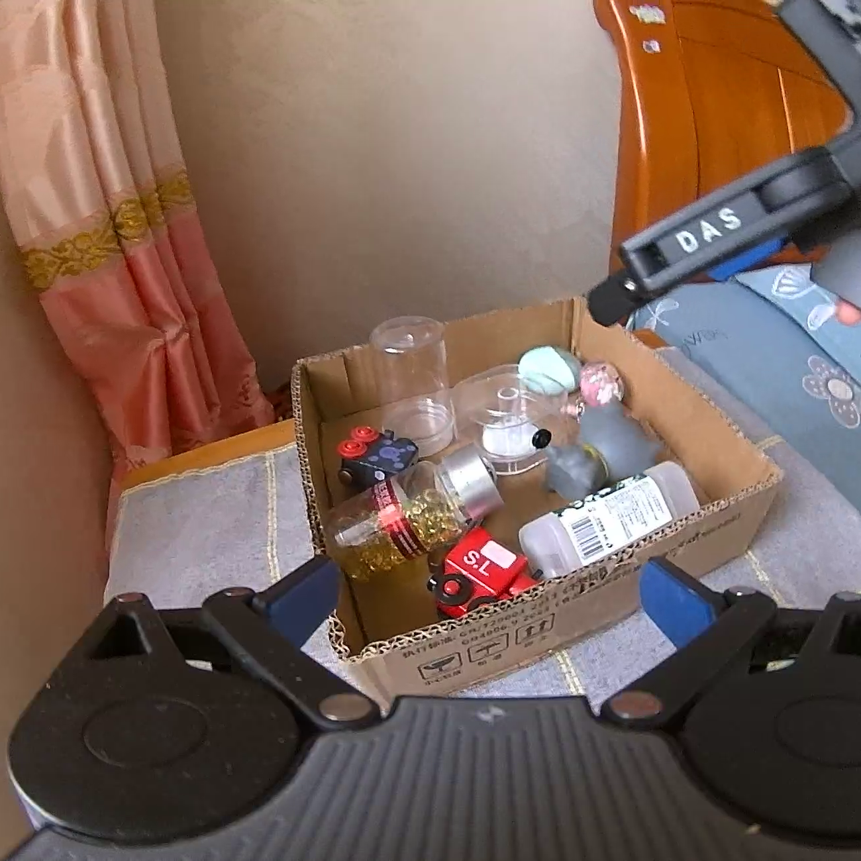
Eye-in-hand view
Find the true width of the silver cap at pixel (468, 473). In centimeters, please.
Around 2.3 cm across.
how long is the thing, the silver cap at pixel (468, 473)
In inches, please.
I make the silver cap at pixel (468, 473) about 1.5 in.
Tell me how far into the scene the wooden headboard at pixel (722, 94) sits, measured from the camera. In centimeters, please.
The wooden headboard at pixel (722, 94) sits about 63.8 cm away.
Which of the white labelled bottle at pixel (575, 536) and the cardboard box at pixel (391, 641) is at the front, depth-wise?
It looks like the cardboard box is nearer.
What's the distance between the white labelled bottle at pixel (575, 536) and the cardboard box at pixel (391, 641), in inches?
Best guess: 3.8 in.
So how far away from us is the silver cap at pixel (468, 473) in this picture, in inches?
Estimated at 10.1 in.
